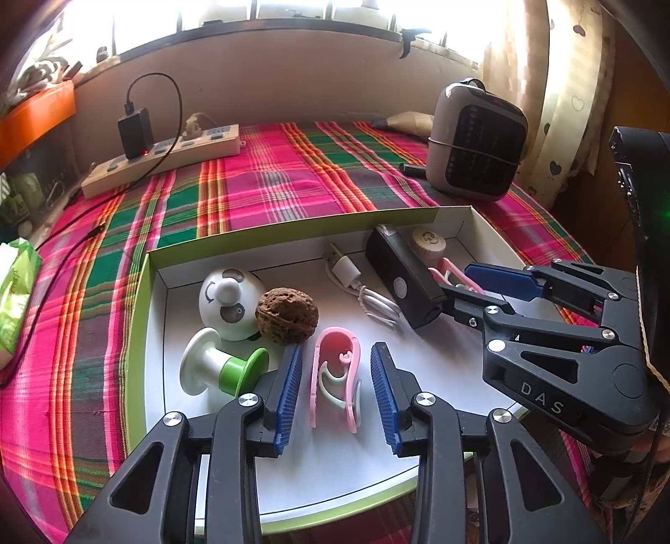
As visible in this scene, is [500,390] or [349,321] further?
[349,321]

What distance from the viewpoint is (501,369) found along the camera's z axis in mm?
80

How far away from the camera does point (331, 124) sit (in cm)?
40.6

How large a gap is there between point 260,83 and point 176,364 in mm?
473

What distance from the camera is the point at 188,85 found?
0.305 metres

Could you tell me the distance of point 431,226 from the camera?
7.36 inches

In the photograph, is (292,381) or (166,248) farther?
(166,248)

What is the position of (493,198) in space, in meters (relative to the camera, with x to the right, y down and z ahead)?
(0.193, -0.102, 0.256)

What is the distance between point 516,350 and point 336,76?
522 millimetres

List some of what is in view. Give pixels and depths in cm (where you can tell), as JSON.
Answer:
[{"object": "white round gadget", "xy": [228, 301], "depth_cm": 12.3}, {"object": "round lid", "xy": [429, 242], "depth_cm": 17.1}, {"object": "green-and-white spool", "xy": [222, 368], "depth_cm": 9.5}, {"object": "pink clip", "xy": [335, 376], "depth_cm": 11.5}, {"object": "white cable", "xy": [360, 288]}, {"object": "walnut", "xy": [287, 315], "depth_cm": 11.7}]

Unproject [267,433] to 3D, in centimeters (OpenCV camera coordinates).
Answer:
(-2.0, 4.7, 6.8)

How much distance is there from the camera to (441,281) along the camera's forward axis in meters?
0.153

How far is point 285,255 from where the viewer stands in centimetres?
16.0

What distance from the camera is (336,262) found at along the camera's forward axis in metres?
0.157

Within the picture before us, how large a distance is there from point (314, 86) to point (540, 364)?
52.3cm

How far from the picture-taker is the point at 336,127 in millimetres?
396

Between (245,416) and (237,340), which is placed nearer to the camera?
(245,416)

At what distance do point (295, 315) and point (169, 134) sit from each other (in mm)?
476
